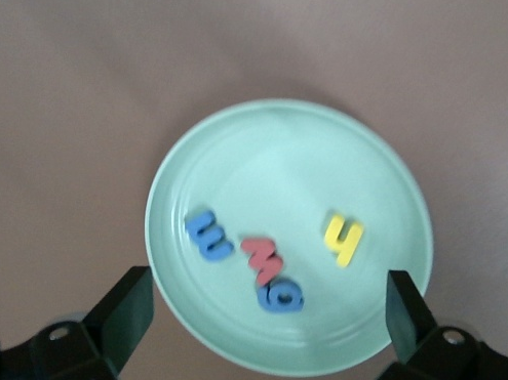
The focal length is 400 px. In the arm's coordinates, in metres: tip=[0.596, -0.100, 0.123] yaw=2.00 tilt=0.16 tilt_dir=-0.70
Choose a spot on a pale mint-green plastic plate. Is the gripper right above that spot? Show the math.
Pale mint-green plastic plate: pixel (275, 165)
Going straight down, the gripper lands at: (306, 198)
Gap right in the picture: about -0.023 m
Gap up in the picture: about 0.025 m
Picture right, in the arm's axes = (cos(yaw), sin(yaw)) = (cos(2.00), sin(2.00)) = (-0.416, 0.909)
Picture up, in the arm's axes = (-sin(yaw), cos(yaw)) = (-0.909, -0.416)
Move = gap right * picture right + gap up * picture up = -0.023 * (-0.416, 0.909) + 0.025 * (-0.909, -0.416) = (-0.013, -0.031) m
Goal = tip + move = (0.596, -0.100) + (-0.013, -0.031) = (0.583, -0.131) m
Distance to move = sqrt((-0.013)^2 + (-0.031)^2) = 0.034 m
Lined up (within 0.02 m)? 0.034 >= 0.02, so no
